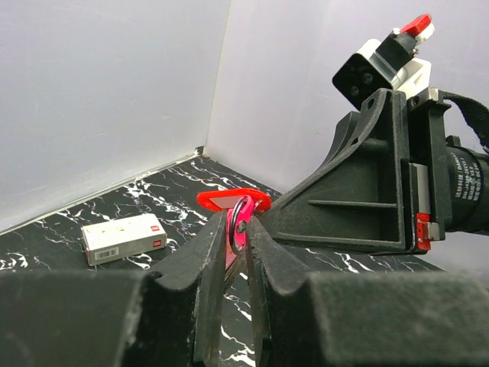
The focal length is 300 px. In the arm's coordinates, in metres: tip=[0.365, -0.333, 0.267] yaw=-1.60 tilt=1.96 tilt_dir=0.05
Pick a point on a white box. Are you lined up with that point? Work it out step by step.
White box: at (119, 238)
Spot straight below the gripper: (234, 226)
Gap right in the image ≈ -0.134 m
Gap up in the image ≈ 0.226 m (measured parallel to the ground, though from here the point appears below the landing spot)
Image right, in the arm's axes = (cos(yaw), sin(yaw)) = (cos(-1.60), sin(-1.60)) = (-0.029, -1.000)
Image up, in the arm's axes = (-sin(yaw), cos(yaw)) = (1.000, -0.029)
Move = gap right × image right + gap up × image up = -0.134 × (-0.029, -1.000) + 0.226 × (1.000, -0.029) = (0.230, 0.127) m
Goal = tip + move = (0.365, -0.333) + (0.230, 0.127) = (0.595, -0.206) m
Distance to move = √(0.230² + 0.127²) = 0.263 m
Lined up (within 0.02 m)? 0.263 ≥ 0.02, so no
